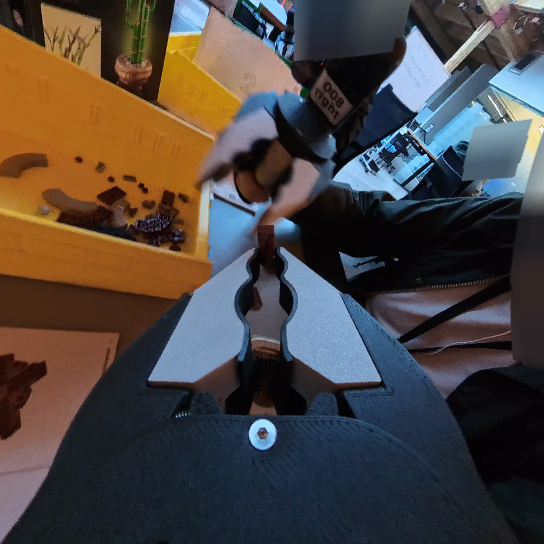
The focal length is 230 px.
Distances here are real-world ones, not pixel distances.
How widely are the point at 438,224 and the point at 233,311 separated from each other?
0.44m

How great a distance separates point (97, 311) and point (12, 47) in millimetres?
266

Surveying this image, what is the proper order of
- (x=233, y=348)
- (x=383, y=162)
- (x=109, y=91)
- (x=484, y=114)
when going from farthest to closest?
(x=484, y=114) → (x=383, y=162) → (x=109, y=91) → (x=233, y=348)

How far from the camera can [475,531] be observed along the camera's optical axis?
0.129 ft

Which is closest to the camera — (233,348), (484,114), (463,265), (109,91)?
(233,348)

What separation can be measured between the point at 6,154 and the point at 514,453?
2.139ft

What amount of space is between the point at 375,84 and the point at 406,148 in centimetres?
580.2

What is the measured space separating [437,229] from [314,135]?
1.004 ft

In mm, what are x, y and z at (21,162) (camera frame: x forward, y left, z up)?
(251, 271, 119)

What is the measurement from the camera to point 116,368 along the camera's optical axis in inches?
2.66

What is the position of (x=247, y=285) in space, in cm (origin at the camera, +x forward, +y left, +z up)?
(10.2, 1.1, -0.6)

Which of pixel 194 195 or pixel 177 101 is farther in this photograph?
pixel 177 101

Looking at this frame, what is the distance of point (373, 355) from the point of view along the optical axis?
7.1cm

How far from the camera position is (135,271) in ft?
0.67

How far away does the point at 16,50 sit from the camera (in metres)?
0.23

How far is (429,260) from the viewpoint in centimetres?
41.1

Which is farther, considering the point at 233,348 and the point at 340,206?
the point at 340,206

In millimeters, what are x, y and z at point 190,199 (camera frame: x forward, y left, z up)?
(367, 128, 114)

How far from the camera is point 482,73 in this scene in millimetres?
5003

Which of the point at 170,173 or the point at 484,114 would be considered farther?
the point at 484,114

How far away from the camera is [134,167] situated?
32.4 cm

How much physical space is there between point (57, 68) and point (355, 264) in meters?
0.60

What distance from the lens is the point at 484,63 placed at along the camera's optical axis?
5.03 metres
